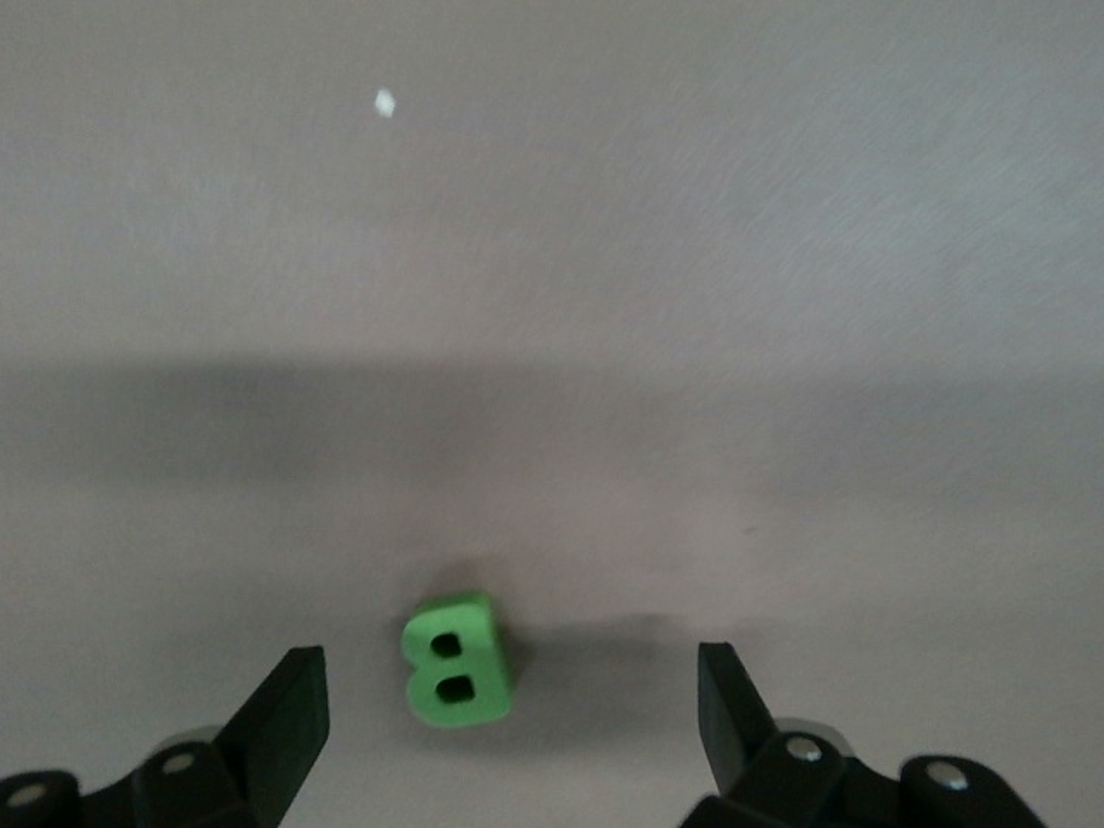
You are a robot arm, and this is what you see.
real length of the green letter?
Around 3 centimeters

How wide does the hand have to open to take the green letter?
Around 2 centimeters

